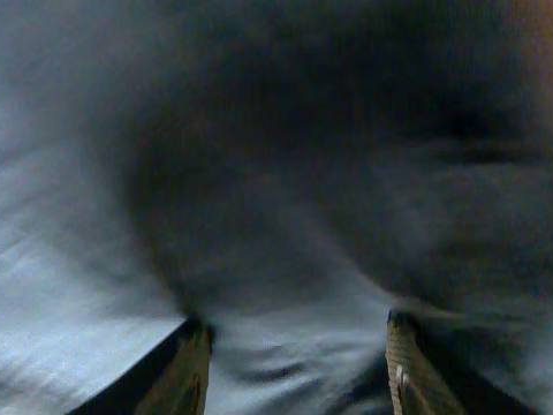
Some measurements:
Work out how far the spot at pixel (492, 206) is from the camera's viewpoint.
About 9 centimetres
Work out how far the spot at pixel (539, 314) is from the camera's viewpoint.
About 10 centimetres
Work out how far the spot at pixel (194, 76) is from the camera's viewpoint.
About 8 centimetres
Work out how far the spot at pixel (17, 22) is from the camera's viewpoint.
About 8 centimetres
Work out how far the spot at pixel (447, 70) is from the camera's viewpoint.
About 8 centimetres
